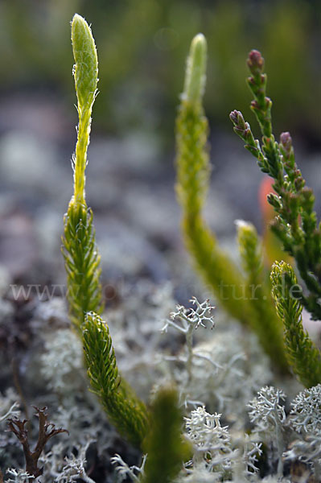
Query: Compute the real length of the pale green shoot tip @ 84,61. In cm, please. Roughly is fine.
Result: It measures roughly 2cm.
Query: Tell me how far into the scene the brown dried twig @ 41,441 sits, measured from the camera. In cm, please. Roughly is fine.
Result: The camera is 14cm from the brown dried twig @ 41,441.
Query: How far off is the pale green shoot tip @ 84,61 from whoever took this picture (cm)? Roughly is fine.
Result: Estimated at 14cm.
